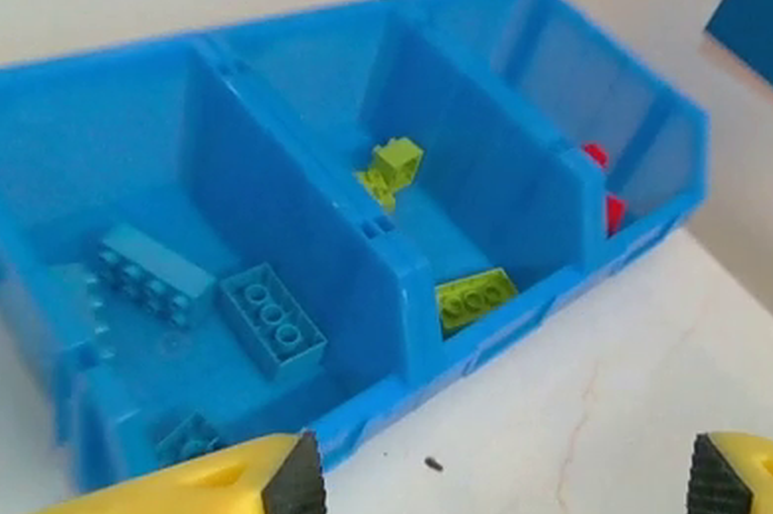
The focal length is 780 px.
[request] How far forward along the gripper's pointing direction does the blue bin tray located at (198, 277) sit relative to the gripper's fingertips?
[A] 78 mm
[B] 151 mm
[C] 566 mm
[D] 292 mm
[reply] D
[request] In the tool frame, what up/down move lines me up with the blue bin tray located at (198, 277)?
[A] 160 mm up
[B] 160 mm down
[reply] B
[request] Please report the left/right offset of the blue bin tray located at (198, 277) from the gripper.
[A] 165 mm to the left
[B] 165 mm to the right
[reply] A
